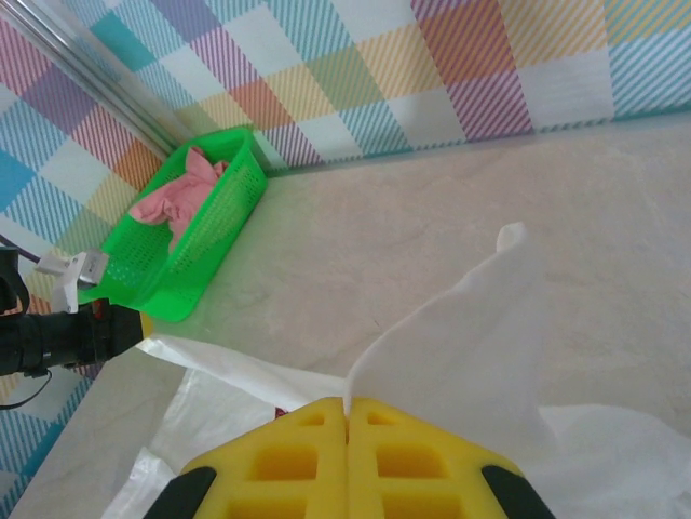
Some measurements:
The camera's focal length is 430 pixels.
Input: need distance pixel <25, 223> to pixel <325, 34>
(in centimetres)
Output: 58.0 centimetres
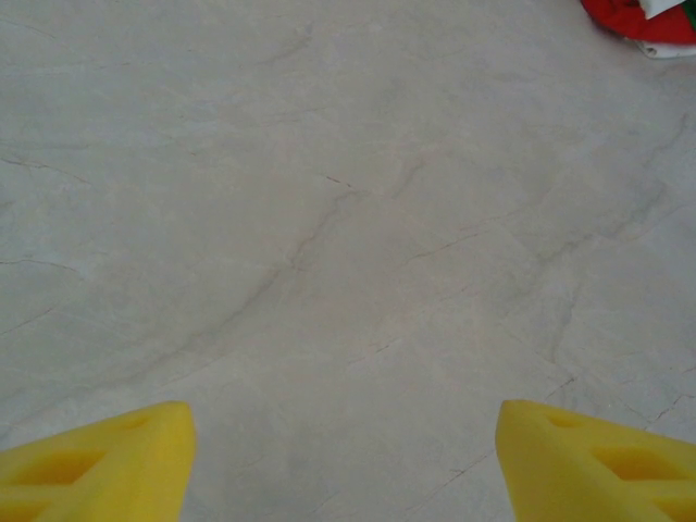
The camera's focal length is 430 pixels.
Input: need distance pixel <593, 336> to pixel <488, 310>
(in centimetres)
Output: 7.6 centimetres
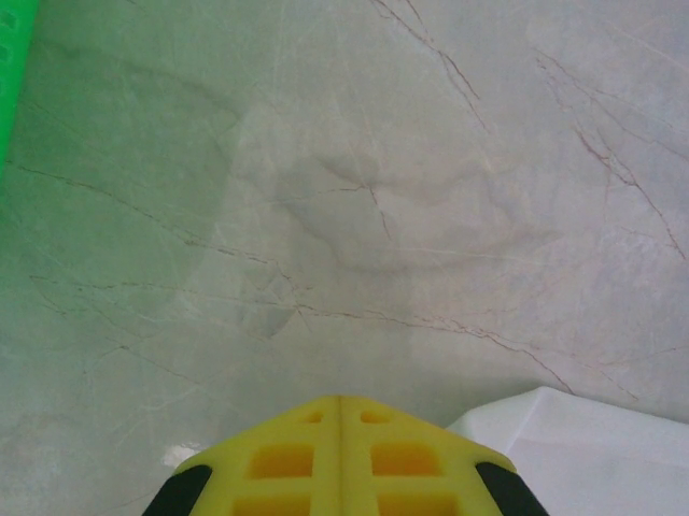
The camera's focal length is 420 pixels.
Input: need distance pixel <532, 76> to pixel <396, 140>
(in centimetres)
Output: 4.2 centimetres
